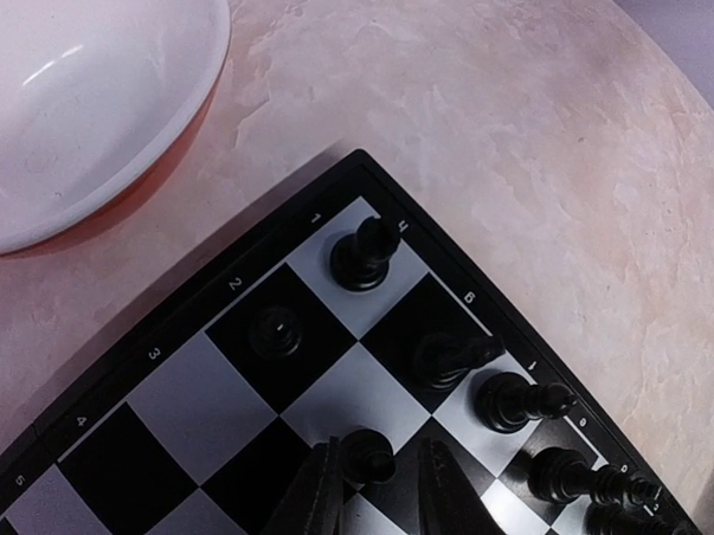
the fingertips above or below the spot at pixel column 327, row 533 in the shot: Above
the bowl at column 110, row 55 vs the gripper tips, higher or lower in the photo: Higher
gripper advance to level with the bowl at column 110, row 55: 0.09 meters
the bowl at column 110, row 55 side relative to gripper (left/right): Left
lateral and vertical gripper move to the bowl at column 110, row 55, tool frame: Left 0.10 meters, up 0.10 meters
